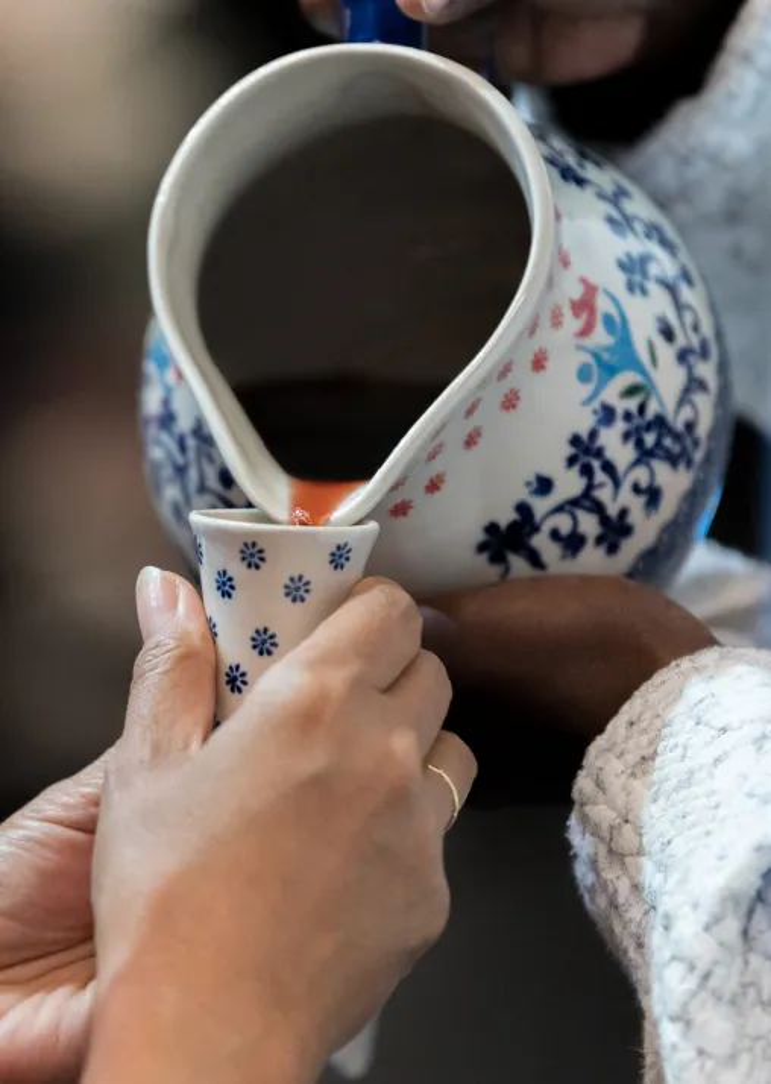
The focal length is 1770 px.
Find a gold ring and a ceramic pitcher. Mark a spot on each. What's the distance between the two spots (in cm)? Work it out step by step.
Gold ring: at (451, 790), depth ≈ 49.2 cm
Ceramic pitcher: at (524, 401), depth ≈ 50.8 cm
Gap across the image ≈ 11.1 cm
Depth gap = 50.8 − 49.2 = 1.6 cm
Straight-line distance = √(gap across the image² + depth gap²) = √(11.1² + 1.6²) = 11.2 cm
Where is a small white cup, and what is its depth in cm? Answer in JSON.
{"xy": [270, 588], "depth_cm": 46.3}
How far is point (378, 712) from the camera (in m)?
0.472
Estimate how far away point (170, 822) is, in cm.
45.4
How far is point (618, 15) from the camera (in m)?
0.618
